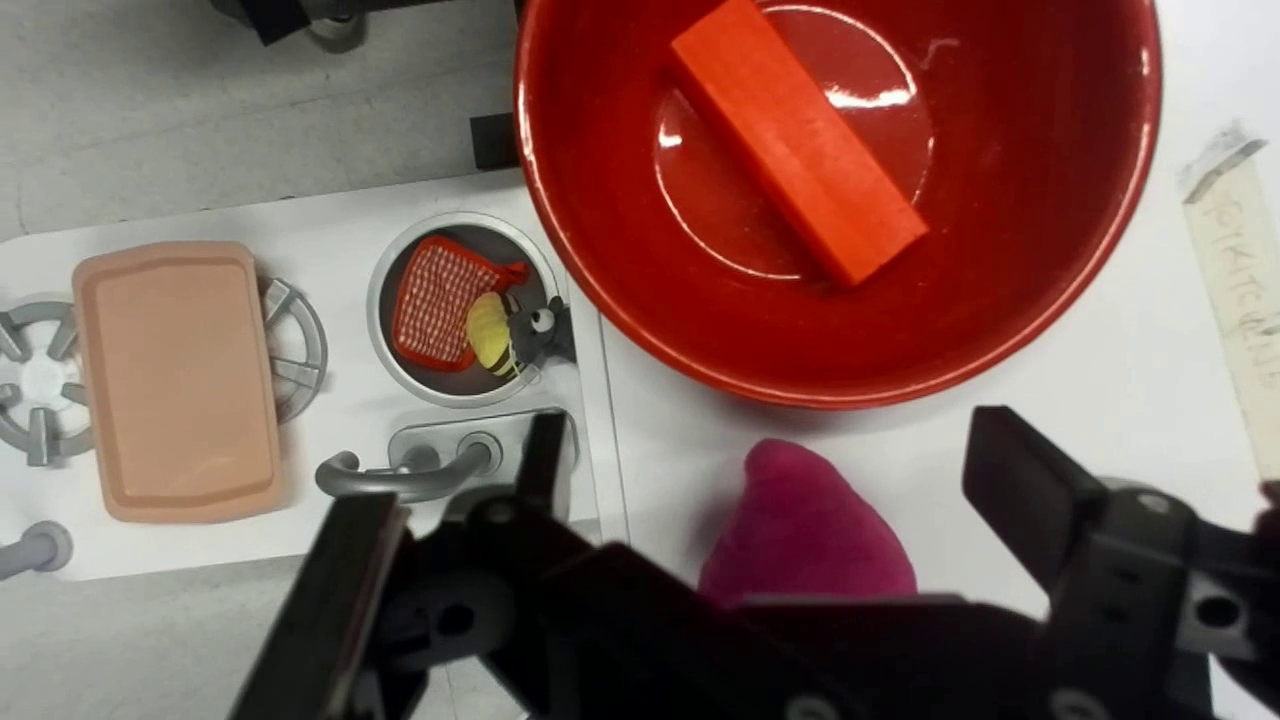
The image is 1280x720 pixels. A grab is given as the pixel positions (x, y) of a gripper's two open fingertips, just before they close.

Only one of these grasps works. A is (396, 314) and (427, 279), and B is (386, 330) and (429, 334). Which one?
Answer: B

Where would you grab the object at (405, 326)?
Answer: [[391, 297], [431, 302]]

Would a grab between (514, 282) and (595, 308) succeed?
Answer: No

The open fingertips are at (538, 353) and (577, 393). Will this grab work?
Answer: No

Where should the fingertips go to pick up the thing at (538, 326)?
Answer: [[541, 297], [544, 357]]

